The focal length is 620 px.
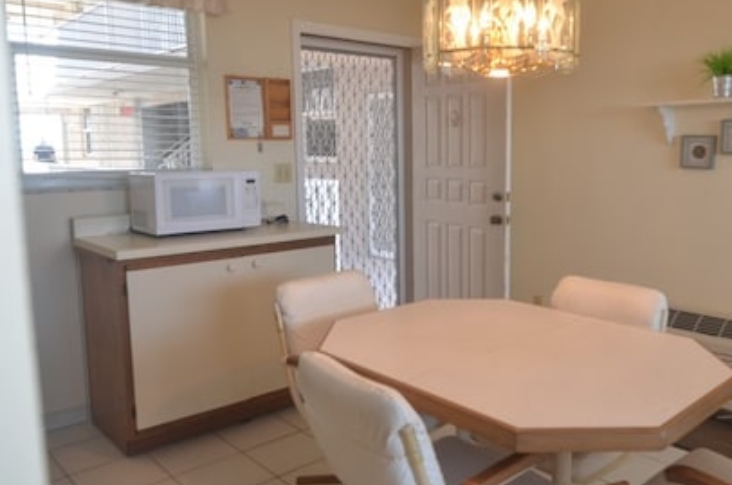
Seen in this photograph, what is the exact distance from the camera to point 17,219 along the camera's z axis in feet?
1.55

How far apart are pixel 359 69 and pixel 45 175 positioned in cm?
215

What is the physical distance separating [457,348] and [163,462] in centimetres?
158

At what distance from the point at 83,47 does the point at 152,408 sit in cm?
172

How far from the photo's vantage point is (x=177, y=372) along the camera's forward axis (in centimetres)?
293

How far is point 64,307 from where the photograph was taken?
3.18m

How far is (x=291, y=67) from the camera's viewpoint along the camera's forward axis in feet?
11.9

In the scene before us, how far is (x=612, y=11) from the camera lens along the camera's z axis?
320cm

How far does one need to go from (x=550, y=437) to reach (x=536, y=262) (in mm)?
2474

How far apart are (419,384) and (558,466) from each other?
48 centimetres

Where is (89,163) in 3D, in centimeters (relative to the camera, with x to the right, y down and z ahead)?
(-132, -39, 316)

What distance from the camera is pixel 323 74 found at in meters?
4.21

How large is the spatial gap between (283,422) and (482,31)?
2.23 m

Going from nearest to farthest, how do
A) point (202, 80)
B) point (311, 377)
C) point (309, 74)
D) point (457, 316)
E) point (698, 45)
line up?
point (311, 377) → point (457, 316) → point (698, 45) → point (202, 80) → point (309, 74)

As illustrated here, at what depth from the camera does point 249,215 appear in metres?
3.19

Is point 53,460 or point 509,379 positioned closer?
point 509,379

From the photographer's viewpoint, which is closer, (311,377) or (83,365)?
(311,377)

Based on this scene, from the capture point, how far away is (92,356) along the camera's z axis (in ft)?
10.3

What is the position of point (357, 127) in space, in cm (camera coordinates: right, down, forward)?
(-5, -83, 444)

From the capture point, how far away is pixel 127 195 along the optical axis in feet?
10.6

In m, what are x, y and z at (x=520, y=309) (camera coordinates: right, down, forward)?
(0.61, 0.26, 2.37)

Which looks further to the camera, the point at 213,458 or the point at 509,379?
the point at 213,458

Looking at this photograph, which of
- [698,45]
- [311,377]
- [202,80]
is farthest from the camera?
[202,80]
